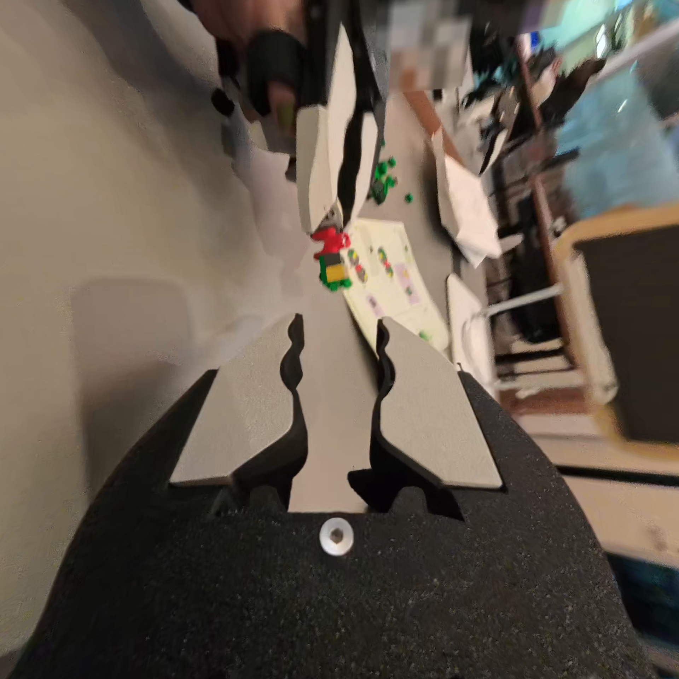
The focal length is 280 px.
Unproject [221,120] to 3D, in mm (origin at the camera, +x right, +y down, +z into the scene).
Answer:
(-86, -159, 207)

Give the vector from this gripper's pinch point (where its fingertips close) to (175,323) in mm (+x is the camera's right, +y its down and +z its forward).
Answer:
(-92, 0, 16)

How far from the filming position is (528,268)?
1.735m

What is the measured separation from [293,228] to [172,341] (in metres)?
0.137

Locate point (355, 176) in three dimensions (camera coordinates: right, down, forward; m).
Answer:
(0.010, -0.101, 0.176)

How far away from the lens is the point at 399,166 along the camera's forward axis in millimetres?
428

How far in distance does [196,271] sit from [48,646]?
16.4cm

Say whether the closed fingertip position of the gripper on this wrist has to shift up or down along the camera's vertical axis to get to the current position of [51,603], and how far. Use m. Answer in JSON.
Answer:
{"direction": "down", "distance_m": 0.052}

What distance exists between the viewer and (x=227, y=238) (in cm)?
19.3

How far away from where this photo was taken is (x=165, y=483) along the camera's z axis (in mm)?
61

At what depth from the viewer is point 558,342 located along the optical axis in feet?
9.875

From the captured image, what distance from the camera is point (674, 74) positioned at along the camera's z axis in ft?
11.387

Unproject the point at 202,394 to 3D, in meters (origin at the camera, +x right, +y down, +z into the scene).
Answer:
(-0.040, 0.016, 0.083)

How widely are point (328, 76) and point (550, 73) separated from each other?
364.7 cm

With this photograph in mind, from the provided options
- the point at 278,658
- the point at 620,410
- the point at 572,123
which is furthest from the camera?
the point at 572,123

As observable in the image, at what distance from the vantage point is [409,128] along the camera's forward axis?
48.7cm

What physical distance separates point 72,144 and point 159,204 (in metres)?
0.041

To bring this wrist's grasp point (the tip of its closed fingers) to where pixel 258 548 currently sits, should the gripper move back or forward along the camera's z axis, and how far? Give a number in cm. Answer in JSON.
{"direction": "back", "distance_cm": 9.6}

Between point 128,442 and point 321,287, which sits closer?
point 128,442

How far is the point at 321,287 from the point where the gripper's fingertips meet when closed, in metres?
0.118

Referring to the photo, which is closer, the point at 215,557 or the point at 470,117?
the point at 215,557

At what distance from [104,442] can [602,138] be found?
19.193 feet

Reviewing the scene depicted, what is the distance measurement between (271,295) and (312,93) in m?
0.120

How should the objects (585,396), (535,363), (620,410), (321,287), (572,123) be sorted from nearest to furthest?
(321,287) < (620,410) < (585,396) < (535,363) < (572,123)

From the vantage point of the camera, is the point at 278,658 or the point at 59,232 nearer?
the point at 278,658

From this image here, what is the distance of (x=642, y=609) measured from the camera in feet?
8.073

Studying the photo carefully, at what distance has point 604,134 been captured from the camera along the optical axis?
3.814m
